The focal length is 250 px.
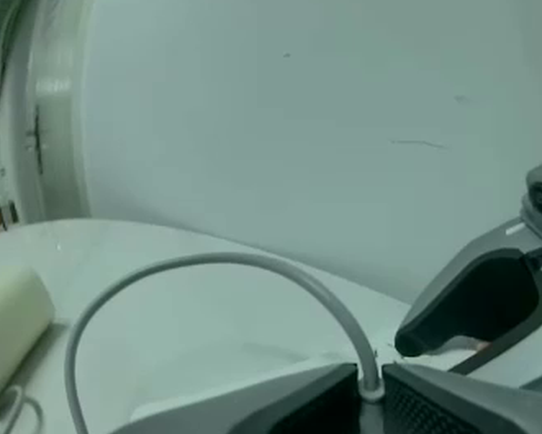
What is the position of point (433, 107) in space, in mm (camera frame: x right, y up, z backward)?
(146, 112, -194)

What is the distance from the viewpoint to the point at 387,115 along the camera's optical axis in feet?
0.733

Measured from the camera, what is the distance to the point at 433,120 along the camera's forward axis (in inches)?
7.77

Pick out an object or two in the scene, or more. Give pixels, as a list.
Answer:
- grey cord (156, 269)

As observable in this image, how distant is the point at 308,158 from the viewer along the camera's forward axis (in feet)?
0.942

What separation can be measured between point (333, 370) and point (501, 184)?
0.232 meters

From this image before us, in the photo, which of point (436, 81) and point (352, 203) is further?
point (352, 203)

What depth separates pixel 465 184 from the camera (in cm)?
19.0

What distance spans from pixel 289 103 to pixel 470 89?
19.7cm

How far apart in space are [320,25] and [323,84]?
0.069 m

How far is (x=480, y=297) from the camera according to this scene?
10.6 centimetres

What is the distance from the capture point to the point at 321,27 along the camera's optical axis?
0.241 meters

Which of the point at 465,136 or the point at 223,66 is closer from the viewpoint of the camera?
the point at 465,136

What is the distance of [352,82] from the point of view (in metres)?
0.237

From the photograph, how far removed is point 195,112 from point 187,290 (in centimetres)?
25.4

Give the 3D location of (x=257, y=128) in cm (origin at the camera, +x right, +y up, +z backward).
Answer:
(-2.0, 11.1, -31.9)

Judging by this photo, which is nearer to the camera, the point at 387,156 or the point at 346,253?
the point at 387,156

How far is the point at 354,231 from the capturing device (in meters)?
0.274
